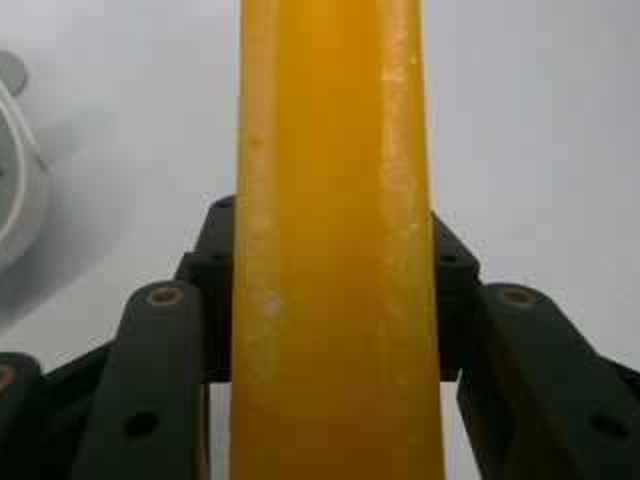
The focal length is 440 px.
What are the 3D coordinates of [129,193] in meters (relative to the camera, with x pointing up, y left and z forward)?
(0.022, 0.090, 0.198)

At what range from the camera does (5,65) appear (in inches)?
6.12

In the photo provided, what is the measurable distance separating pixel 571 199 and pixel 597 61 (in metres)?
0.098

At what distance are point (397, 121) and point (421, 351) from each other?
0.040 metres

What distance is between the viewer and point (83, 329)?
18.0cm

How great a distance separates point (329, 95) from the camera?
7.8cm

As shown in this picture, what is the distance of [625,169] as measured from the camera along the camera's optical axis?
26.7 centimetres

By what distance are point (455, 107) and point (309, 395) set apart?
0.220 metres

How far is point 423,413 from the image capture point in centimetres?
7.1

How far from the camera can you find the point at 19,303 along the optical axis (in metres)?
0.176

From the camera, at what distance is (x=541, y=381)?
0.202 feet

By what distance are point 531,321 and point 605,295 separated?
0.207m

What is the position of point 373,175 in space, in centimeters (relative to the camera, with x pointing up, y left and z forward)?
(1.1, -0.9, 7.7)

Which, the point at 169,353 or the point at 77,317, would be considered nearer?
the point at 169,353

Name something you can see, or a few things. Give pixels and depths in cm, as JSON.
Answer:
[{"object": "white tabletop", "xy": [585, 121], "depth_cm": 26.8}]

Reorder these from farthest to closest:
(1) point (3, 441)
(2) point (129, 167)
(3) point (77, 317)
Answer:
(2) point (129, 167)
(3) point (77, 317)
(1) point (3, 441)

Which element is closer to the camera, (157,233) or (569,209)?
(157,233)

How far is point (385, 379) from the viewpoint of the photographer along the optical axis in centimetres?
7.1
